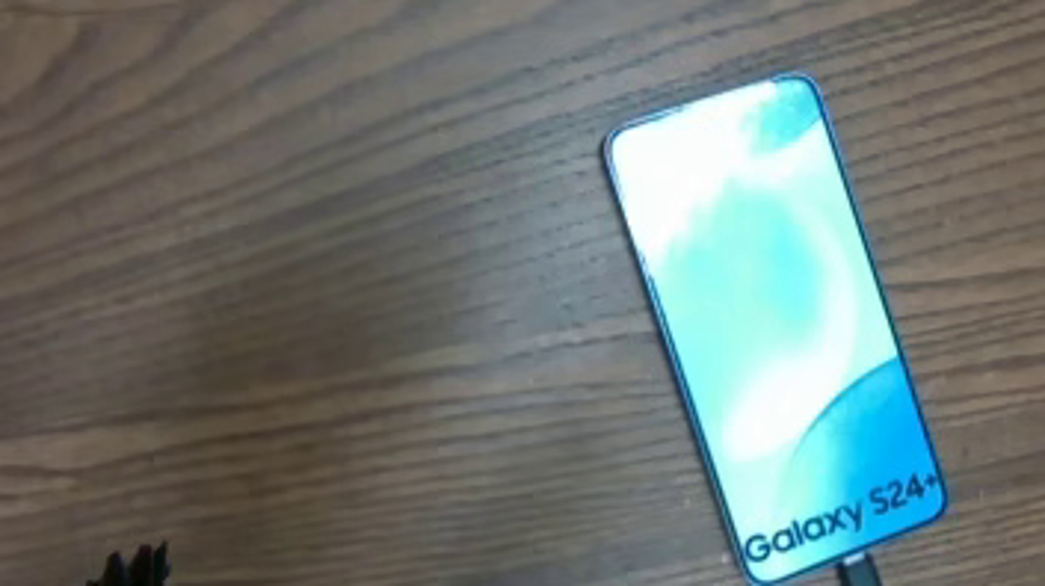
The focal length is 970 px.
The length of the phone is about 6.2 inches.
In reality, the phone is 2.9 inches wide.
